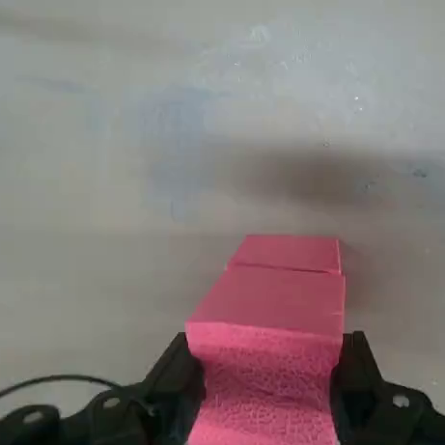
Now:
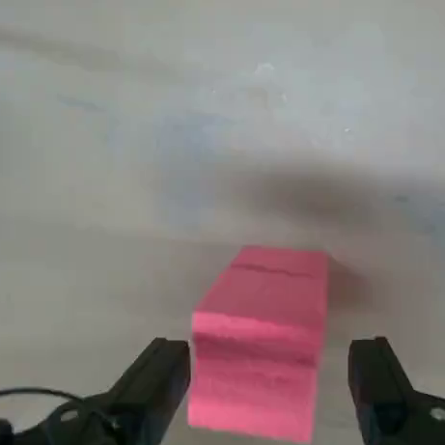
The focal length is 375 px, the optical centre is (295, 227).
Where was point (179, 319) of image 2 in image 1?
[180, 316]
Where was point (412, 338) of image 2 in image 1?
[434, 327]
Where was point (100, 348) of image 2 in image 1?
[99, 351]
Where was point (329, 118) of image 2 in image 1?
[334, 88]
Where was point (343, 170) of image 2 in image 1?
[351, 146]
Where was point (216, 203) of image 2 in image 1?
[214, 189]
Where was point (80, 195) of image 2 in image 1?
[66, 187]
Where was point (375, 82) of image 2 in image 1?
[385, 44]
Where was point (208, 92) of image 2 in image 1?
[199, 65]
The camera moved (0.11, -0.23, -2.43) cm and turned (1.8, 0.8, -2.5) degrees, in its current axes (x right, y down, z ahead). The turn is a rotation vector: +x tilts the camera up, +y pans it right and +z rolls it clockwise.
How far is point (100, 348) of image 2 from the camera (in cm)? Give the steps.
Same point in image 1: (99, 351)
Lens distortion: small
Without the rotation = (99, 351) rotated by (-1.8, -0.8, 2.5) degrees = (85, 356)
Shift in x = 85 - 100 = -15 px
Pixels from centre = 85 - 295 = -210 px
Depth = (focal length * move right - pixels from centre * move ahead) / shift = (375 * 0.11 - (-210) * (-2.43)) / (-15) = (41.25 - 510.3) / (-15) = -469.05 / (-15) = 31.3 cm
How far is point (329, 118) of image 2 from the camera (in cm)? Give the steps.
Same point in image 1: (334, 88)
Lens distortion: small
Without the rotation = (334, 88) rotated by (-1.8, -0.8, 2.5) degrees = (334, 103)
Shift in y = 103 - 118 = -15 px
Pixels from centre = 103 - 227 = -124 px
Depth = (focal length * move down - pixels from centre * move ahead) / shift = (375 * (-0.23) - (-124) * (-2.43)) / (-15) = (-86.25 - 301.32) / (-15) = -387.57 / (-15) = 25.8 cm
